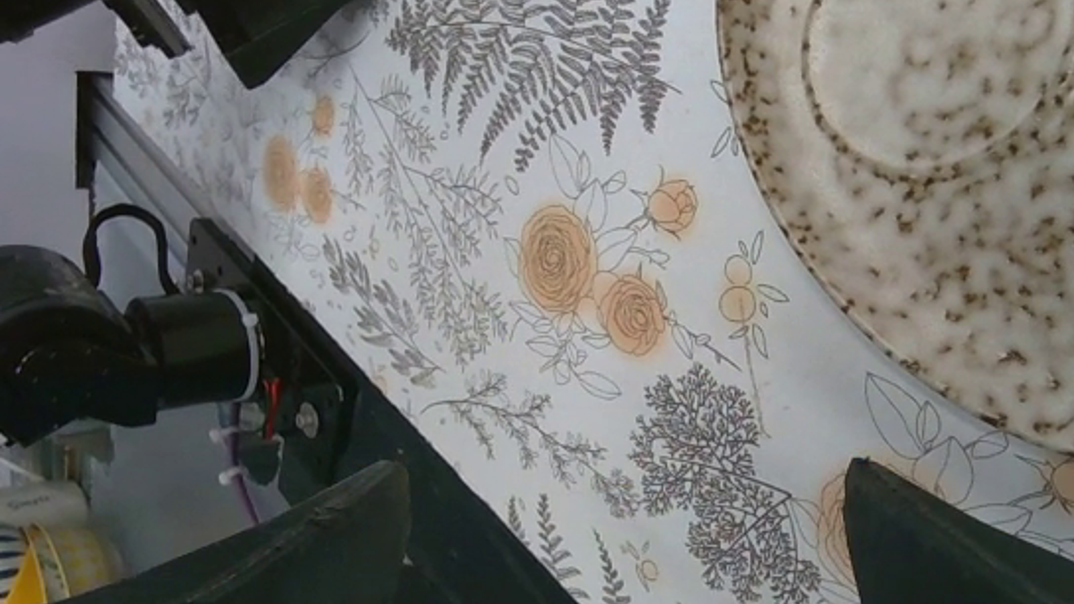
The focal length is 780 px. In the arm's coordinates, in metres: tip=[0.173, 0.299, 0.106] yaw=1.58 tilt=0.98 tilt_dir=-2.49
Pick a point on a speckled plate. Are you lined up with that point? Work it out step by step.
Speckled plate: pixel (997, 97)
Where the gripper would land if lowered straight down: (847, 415)
Error right in the picture ≈ 0.038 m
Error up in the picture ≈ 0.080 m
Picture right, in the arm's axes = (cos(yaw), sin(yaw)) = (cos(1.58), sin(1.58)) = (-0.009, 1.000)
Picture up, in the arm's axes = (-sin(yaw), cos(yaw)) = (-1.000, -0.009)
Move = error right · picture right + error up · picture up = 0.038 · (-0.009, 1.000) + 0.080 · (-1.000, -0.009) = (-0.080, 0.037) m
New position = tip + move = (0.173, 0.299) + (-0.080, 0.037) = (0.093, 0.336) m
Length of the move = √((-0.080)² + 0.037²) = 0.088 m
Lined up (within 0.02 m)? 0.088 ≥ 0.02, so no
